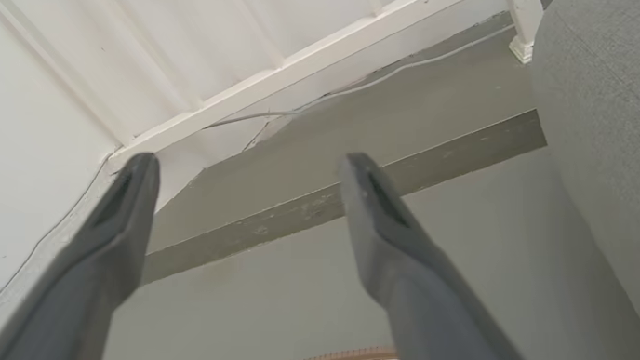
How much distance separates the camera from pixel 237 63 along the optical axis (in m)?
1.079

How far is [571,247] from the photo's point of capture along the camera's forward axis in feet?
2.039

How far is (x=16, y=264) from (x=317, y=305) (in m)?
0.652

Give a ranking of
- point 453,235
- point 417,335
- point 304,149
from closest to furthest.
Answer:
point 417,335 → point 453,235 → point 304,149

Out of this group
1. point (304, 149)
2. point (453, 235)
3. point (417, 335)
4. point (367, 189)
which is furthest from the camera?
point (304, 149)

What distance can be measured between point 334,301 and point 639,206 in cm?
47.9

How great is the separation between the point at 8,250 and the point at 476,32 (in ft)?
3.485

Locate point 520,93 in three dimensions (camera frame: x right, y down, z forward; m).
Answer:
(0.306, -0.136, 0.754)

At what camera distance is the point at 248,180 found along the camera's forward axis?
0.968 meters

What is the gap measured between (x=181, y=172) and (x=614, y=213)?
35.64 inches

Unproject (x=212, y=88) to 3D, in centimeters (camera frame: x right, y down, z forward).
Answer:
(-26.1, -22.6, 109.3)

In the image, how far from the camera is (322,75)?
1047 millimetres

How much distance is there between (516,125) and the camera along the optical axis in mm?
732

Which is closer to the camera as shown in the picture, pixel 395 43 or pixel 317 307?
pixel 317 307

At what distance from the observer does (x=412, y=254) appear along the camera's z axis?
0.085 metres

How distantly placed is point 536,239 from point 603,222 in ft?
0.854

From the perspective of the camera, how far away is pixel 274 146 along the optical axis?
1.018m

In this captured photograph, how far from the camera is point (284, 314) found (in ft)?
2.490

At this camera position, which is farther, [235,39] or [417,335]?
[235,39]

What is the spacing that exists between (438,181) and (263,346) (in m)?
0.386

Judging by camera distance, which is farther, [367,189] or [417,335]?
[367,189]

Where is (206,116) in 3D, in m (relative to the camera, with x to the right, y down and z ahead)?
(-0.223, -0.125, 0.883)

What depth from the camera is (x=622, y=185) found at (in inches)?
13.13
